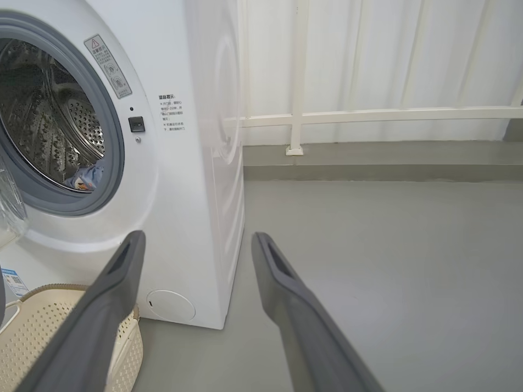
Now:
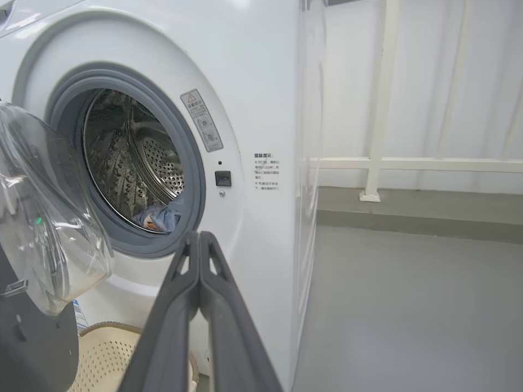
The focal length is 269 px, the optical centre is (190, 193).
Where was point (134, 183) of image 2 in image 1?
[63, 148]
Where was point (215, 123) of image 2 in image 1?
[120, 68]
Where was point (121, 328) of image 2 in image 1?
[63, 288]
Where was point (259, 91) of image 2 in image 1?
[154, 32]
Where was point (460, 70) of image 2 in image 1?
[366, 28]
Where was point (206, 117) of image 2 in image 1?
[112, 63]
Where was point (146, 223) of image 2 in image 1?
[77, 184]
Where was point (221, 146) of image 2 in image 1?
[129, 91]
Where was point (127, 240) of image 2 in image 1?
[55, 201]
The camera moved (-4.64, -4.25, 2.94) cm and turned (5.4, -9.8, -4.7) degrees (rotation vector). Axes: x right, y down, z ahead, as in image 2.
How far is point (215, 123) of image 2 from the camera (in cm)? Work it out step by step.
Match in image 1: (120, 68)
Lens distortion: small
With the camera's turn undone = (120, 68) rotated by (-5.4, 9.8, 4.7) degrees = (178, 97)
Parallax in x = 178 − 215 = -37 px
Pixels from centre = 178 − 190 = -12 px
Depth = (focal length × move right − pixels from centre × move ahead) ÷ parallax = (269 × (-4.64) − (-12) × 2.94) ÷ (-37) = (-1248.16 − (-35.28)) ÷ (-37) = -1212.88 ÷ (-37) = 32.8 cm
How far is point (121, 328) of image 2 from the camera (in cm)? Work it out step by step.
Match in image 1: (63, 288)
Lens distortion: small
With the camera's turn undone = (63, 288) rotated by (-5.4, 9.8, 4.7) degrees = (104, 301)
Parallax in y = 301 − 328 = -27 px
Pixels from centre = 301 − 193 = 108 px
Depth = (focal length × move down − pixels from centre × move ahead) ÷ parallax = (269 × (-4.25) − 108 × 2.94) ÷ (-27) = (-1143.25 − 317.52) ÷ (-27) = -1460.77 ÷ (-27) = 54.1 cm
